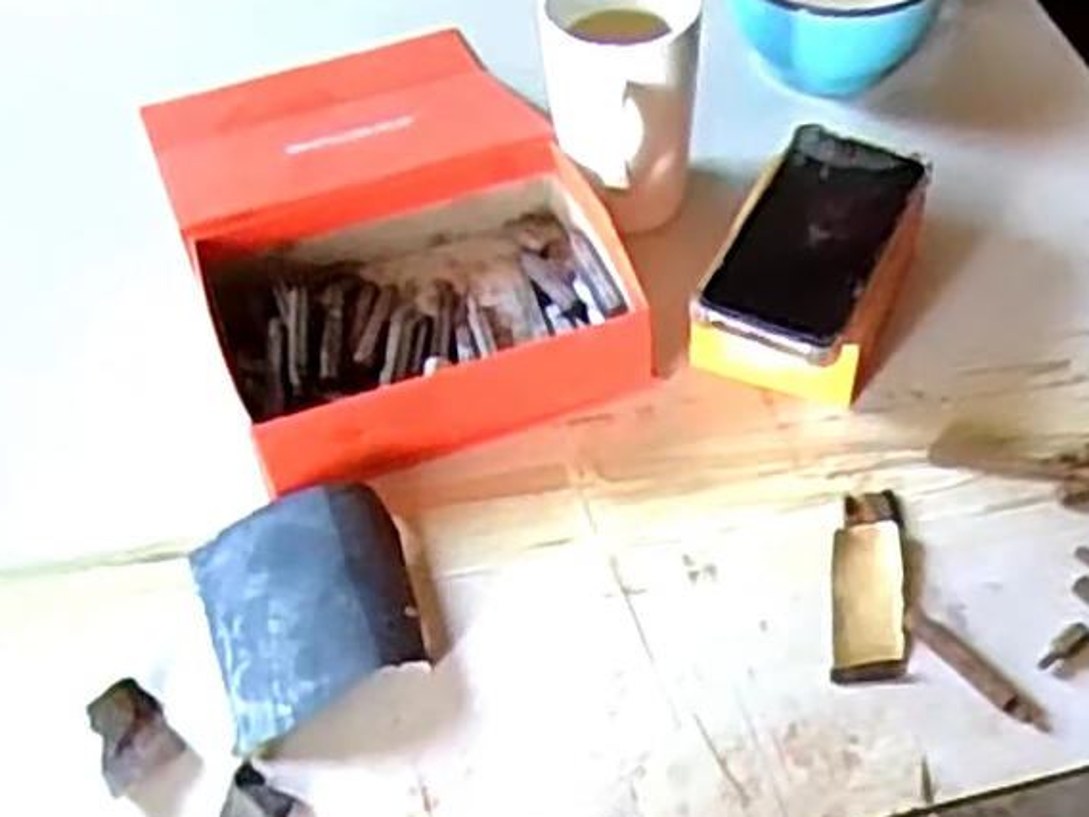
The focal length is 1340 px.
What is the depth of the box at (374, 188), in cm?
73.4
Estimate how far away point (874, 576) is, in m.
0.614
